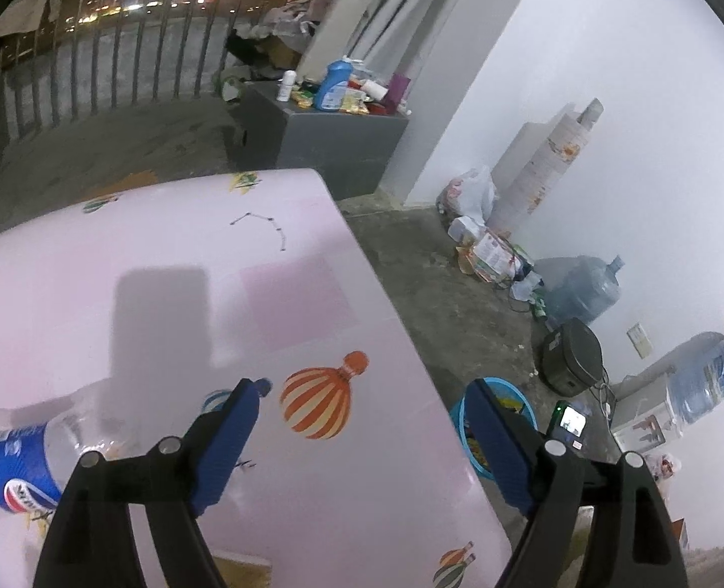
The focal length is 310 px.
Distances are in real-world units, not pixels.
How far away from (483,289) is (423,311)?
381 millimetres

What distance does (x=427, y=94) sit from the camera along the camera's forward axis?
41.76 inches

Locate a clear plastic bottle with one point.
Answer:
(18,465)

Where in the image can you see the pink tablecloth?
(168, 320)

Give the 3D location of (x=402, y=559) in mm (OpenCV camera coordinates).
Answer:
(32, 204, 170)

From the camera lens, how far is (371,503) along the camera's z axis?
0.20m

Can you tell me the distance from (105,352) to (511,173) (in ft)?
5.63

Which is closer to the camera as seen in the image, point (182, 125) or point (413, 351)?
point (413, 351)

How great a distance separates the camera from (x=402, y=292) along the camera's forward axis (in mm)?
1037

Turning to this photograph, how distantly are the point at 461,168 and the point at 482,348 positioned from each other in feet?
2.81

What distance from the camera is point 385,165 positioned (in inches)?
47.75

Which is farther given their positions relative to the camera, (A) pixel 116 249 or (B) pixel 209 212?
(B) pixel 209 212

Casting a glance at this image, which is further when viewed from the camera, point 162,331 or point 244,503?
point 162,331

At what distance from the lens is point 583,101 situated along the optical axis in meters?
0.96

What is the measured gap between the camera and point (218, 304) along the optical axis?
0.830 ft

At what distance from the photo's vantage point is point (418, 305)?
40.44 inches

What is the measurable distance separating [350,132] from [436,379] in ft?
2.75

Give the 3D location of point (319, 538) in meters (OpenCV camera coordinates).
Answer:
(-0.030, 0.174, 0.167)

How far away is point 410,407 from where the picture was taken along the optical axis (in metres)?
0.26
